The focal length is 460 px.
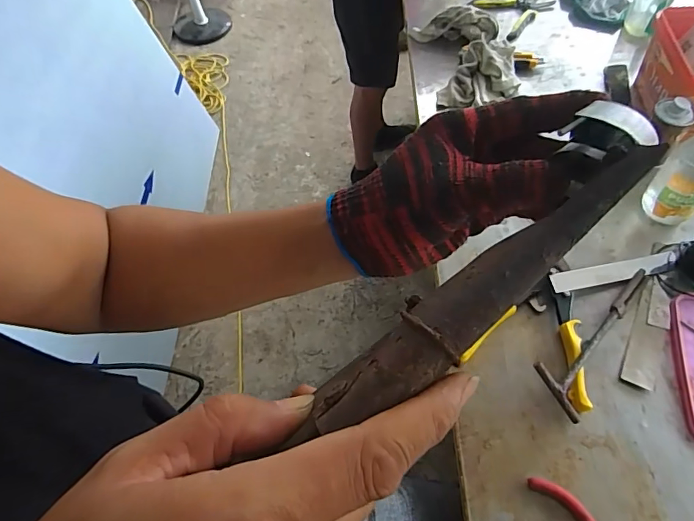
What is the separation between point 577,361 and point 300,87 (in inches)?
72.28

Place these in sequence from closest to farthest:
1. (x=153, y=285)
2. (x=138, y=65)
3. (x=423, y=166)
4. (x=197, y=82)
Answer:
(x=423, y=166) → (x=153, y=285) → (x=138, y=65) → (x=197, y=82)

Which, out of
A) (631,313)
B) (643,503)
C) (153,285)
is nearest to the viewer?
(153,285)

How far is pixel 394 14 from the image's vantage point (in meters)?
1.132

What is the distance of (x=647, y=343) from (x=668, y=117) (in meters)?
0.320

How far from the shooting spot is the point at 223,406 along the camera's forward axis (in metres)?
0.161

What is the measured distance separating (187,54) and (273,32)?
42.0 cm

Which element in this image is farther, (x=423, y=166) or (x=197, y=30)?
(x=197, y=30)

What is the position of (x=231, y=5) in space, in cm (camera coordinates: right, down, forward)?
(-59.1, -132.0, 243.0)

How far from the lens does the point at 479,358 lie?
1.805 feet

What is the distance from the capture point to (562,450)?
48.1cm

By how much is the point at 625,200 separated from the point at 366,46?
0.809m

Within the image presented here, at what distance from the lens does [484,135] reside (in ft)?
0.871

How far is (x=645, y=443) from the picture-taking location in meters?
0.474

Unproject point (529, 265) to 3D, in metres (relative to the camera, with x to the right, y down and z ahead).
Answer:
(0.064, 0.002, 0.156)

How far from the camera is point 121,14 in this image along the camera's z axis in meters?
1.479

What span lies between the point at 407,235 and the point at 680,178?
0.483 m

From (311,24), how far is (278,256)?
2.239 m

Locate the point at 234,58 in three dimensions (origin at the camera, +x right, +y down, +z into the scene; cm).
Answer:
(-52.4, -95.4, 221.3)

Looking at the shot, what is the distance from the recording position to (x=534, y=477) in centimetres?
47.0

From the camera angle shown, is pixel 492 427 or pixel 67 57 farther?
pixel 67 57

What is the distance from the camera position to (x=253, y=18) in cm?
233.2
